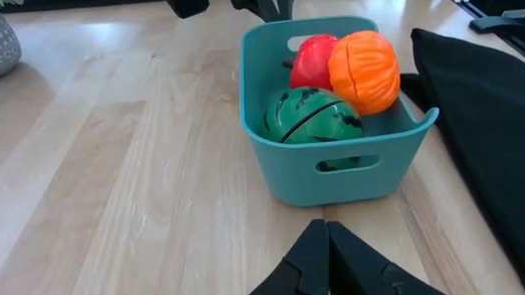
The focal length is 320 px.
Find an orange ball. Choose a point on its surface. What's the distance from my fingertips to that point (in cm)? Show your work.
Where the fingertips would meet: pixel (329, 238), depth: about 11.0 cm
Orange ball: pixel (362, 61), depth: about 19.0 cm
Ahead = object depth - fingertip depth = 19.0 - 11.0 = 8.0 cm
Right of the fingertips: about 2.7 cm
Down from the fingertips: about -9.1 cm
Distance = sqrt(ahead^2 + right^2 + down^2) = sqrt(8.0^2 + 2.7^2 + (-9.1)^2) = 12.4 cm
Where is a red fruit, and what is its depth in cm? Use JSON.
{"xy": [309, 73], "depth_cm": 22.6}
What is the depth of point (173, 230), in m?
0.197
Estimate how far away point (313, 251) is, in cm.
8.1
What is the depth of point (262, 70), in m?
0.252
